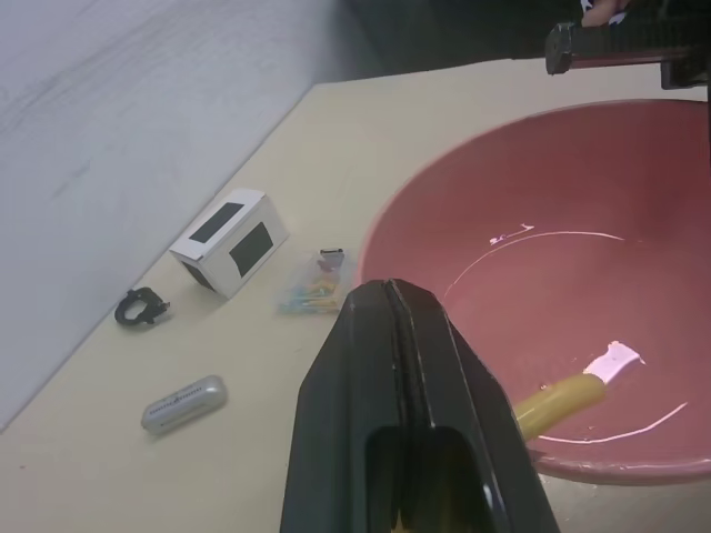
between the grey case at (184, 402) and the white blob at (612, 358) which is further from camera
grey case
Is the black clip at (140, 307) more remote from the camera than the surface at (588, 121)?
yep
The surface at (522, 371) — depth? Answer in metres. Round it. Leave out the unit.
0.16
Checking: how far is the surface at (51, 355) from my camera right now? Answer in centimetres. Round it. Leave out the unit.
54
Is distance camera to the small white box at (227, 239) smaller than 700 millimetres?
yep
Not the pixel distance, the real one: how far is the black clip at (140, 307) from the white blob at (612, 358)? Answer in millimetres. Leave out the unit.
521
